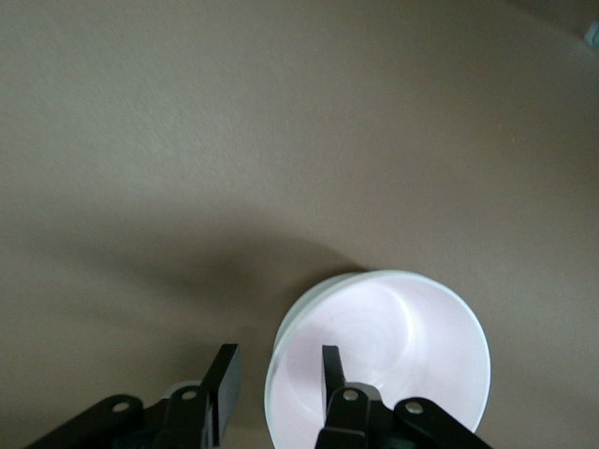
Is the point at [511, 316] less than 0.5m away from where the picture was taken?
a. Yes b. No
a
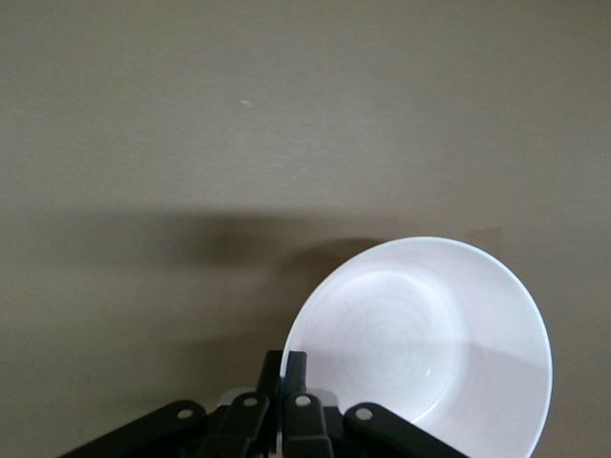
Is the point at [145, 248] less than 0.1m away from where the picture was taken?
a. No b. Yes
a
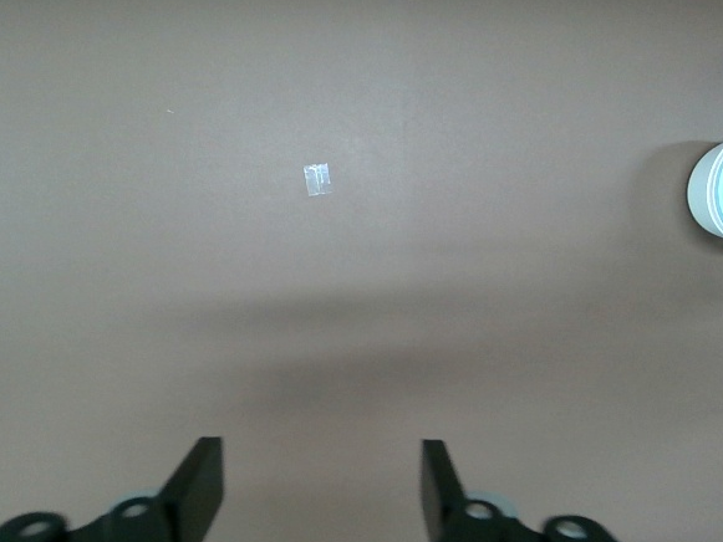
Is the point at [624, 167] less than 0.72m away from where the picture was taken?
a. No b. Yes
b
